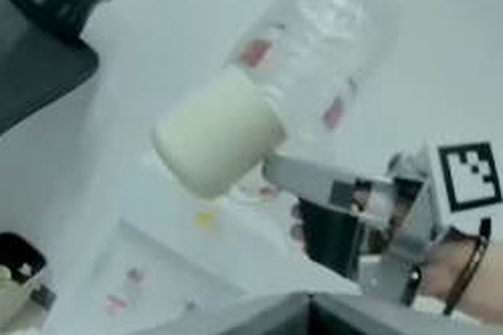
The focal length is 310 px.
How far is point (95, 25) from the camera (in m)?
0.825
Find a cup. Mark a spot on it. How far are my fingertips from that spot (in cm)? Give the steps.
Where the fingertips would meet: at (317, 282), depth ≈ 11.0 cm
Cup: at (215, 132), depth ≈ 22.1 cm
Ahead = object depth - fingertip depth = 22.1 - 11.0 = 11.1 cm
Right of the fingertips ≈ -6.8 cm
Down from the fingertips ≈ -6.0 cm
Straight-line distance = sqrt(ahead^2 + right^2 + down^2) = sqrt(11.1^2 + (-6.8)^2 + (-6.0)^2) = 14.3 cm
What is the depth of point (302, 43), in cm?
54.4
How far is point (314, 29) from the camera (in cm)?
54.6
